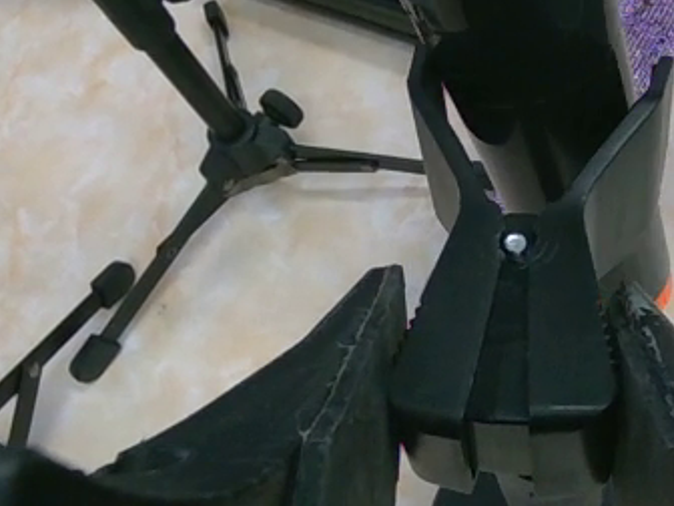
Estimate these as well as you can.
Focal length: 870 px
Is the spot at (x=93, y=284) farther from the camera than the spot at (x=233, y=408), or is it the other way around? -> spot at (x=93, y=284)
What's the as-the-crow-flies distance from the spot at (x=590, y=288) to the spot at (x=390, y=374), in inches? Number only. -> 1.2
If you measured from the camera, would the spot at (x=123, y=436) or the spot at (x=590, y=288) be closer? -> spot at (x=590, y=288)
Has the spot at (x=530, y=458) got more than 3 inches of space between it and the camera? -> yes
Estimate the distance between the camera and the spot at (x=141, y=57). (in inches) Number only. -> 20.1
